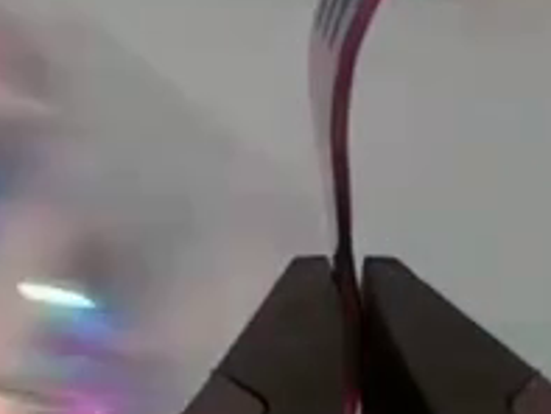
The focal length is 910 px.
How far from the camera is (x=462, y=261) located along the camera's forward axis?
0.228m

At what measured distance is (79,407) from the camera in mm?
284

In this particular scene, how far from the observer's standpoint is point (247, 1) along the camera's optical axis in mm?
254

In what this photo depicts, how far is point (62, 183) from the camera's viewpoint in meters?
0.286

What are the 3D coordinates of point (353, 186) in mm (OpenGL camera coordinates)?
(20, 6, -239)

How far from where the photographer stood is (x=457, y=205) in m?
0.228

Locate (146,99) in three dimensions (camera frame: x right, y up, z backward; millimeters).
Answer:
(-38, 32, -271)

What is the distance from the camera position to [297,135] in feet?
0.815

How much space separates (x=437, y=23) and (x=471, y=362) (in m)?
0.165

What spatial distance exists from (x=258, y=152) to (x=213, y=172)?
0.050ft

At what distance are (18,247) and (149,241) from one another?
0.052m

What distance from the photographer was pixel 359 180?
0.240 metres

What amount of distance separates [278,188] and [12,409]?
11.9 centimetres

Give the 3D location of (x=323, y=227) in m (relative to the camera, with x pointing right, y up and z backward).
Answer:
(0.013, -0.005, -0.246)

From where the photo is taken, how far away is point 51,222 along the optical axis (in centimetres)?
28.8

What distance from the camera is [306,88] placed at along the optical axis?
24.7cm
